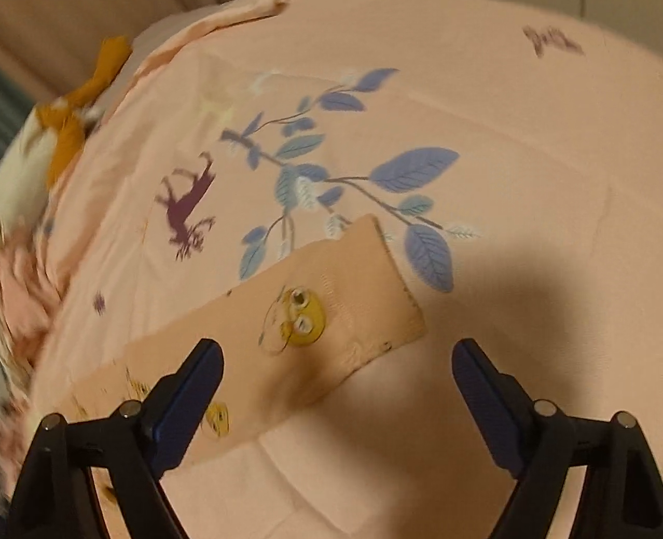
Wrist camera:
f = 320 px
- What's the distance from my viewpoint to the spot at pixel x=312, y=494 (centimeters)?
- 14.1 cm
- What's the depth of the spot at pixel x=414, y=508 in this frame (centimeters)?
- 11.9 cm
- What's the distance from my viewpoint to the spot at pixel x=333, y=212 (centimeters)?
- 19.9 cm
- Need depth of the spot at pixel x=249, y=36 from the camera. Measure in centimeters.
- 35.5 cm
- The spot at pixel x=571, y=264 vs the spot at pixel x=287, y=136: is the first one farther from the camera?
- No
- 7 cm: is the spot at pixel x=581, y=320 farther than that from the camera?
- Yes
